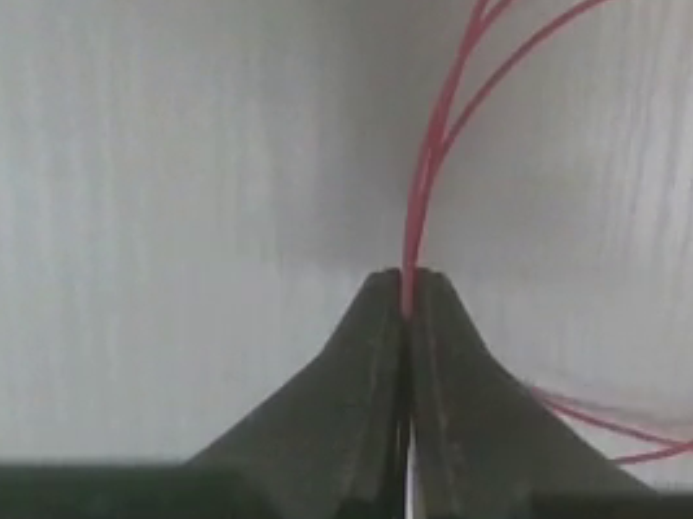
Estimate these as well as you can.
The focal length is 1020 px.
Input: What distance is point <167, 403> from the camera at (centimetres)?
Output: 18.3
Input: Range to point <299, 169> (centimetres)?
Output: 15.9
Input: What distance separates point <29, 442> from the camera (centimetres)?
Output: 19.1
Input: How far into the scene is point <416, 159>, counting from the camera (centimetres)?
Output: 15.6
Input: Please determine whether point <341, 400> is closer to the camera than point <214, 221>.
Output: Yes
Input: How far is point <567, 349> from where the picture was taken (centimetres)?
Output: 16.8
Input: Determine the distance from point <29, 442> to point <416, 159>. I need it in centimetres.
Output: 9.1
